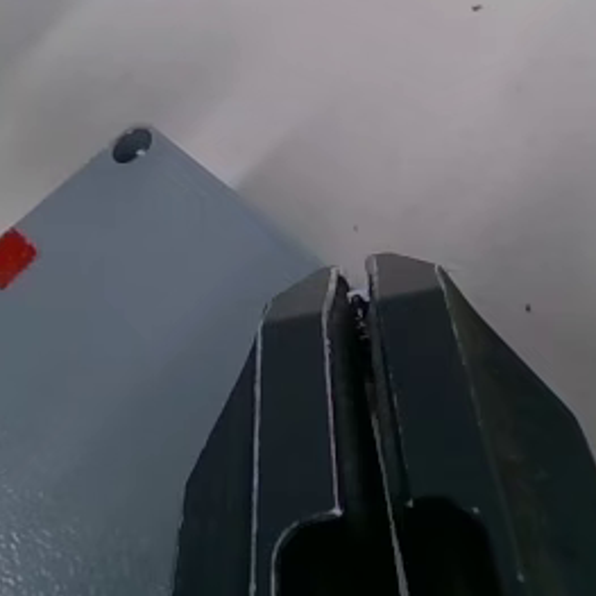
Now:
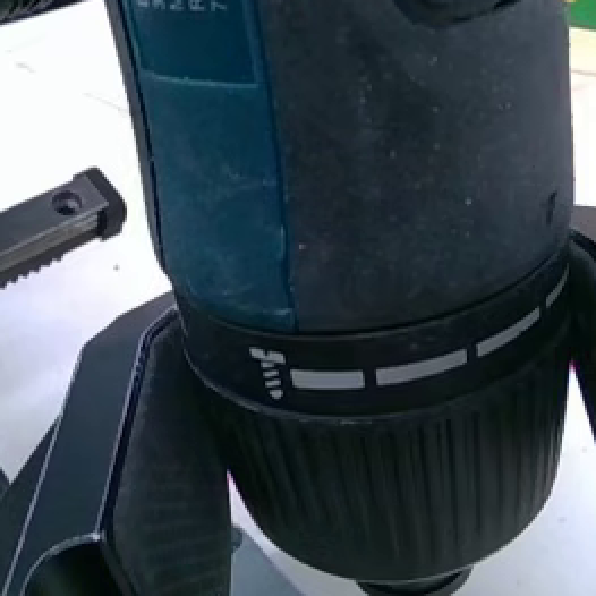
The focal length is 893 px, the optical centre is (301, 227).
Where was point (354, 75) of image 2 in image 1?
out of view
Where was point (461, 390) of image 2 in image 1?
moved
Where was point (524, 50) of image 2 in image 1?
out of view
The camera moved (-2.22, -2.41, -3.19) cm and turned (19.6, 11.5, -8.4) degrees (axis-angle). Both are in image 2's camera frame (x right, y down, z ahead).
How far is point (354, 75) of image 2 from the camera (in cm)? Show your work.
In image 1: out of view, so can't triangulate
Depth: about 6.2 cm
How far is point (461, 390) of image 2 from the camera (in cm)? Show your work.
In image 1: it moved, so can't triangulate
Depth: about 7.3 cm
